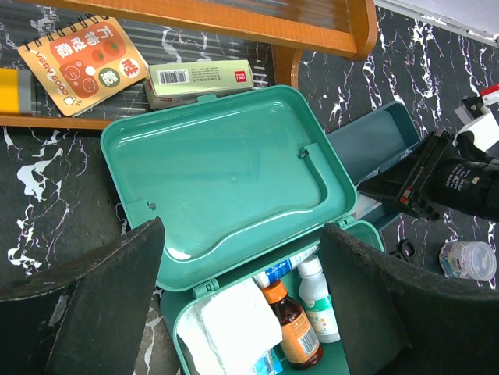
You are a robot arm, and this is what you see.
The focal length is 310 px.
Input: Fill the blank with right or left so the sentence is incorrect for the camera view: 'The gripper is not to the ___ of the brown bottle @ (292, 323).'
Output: Left.
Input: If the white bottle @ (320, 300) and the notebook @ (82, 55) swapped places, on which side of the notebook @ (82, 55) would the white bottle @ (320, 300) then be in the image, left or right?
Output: Left.
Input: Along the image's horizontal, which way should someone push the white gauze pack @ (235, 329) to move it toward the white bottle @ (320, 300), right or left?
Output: Right.
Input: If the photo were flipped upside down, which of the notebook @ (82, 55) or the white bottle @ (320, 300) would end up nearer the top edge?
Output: The white bottle.
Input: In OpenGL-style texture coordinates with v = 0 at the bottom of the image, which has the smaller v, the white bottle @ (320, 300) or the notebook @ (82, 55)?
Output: The white bottle.
